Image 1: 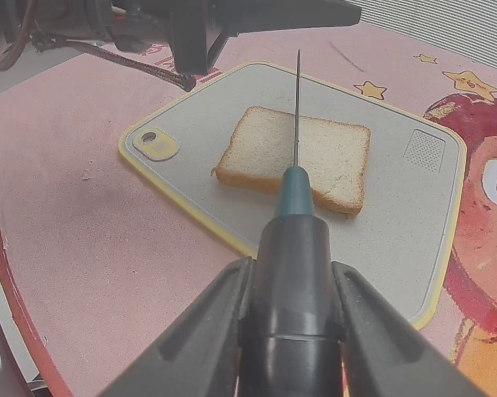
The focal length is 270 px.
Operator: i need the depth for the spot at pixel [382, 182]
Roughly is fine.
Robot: The distance between the lens and the spot at pixel [382, 182] is 0.19 m.
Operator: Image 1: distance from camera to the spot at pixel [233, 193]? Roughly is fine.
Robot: The spot at pixel [233, 193] is at a depth of 0.19 m.
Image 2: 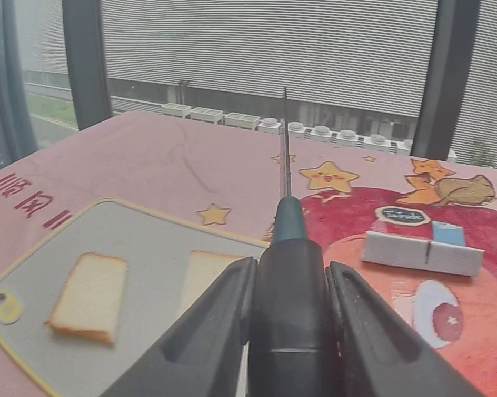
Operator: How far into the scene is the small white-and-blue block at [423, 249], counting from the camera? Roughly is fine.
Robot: The camera sees the small white-and-blue block at [423, 249] at a depth of 0.23 m.
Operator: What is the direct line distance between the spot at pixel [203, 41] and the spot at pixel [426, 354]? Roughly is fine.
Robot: The distance from the spot at pixel [203, 41] to the spot at pixel [426, 354] is 1.05 m.
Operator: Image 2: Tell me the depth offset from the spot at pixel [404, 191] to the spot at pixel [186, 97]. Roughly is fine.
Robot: Along the optical axis, the spot at pixel [186, 97] lies beyond the spot at pixel [404, 191] by 0.72 m.
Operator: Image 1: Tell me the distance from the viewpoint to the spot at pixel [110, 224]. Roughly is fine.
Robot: The distance from the camera to the spot at pixel [110, 224] is 0.18 m.
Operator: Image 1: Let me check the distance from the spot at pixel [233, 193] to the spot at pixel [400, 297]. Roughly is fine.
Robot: The 3D distance between the spot at pixel [233, 193] and the spot at pixel [400, 297] comes to 0.12 m.
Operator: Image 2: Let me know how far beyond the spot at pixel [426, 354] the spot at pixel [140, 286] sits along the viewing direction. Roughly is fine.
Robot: Measured from the camera, the spot at pixel [140, 286] sits behind the spot at pixel [426, 354] by 0.19 m.
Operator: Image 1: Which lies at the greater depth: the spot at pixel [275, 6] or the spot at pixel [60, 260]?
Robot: Looking at the spot at pixel [275, 6] and the spot at pixel [60, 260], the one further back is the spot at pixel [60, 260].
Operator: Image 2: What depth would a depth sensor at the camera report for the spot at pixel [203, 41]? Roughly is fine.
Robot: In camera coordinates, the spot at pixel [203, 41] has a depth of 0.89 m.
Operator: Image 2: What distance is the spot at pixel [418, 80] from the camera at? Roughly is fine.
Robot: The spot at pixel [418, 80] appears at a camera distance of 0.65 m.
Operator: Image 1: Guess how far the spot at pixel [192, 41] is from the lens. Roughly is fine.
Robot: The spot at pixel [192, 41] lies at roughly 0.11 m from the camera.
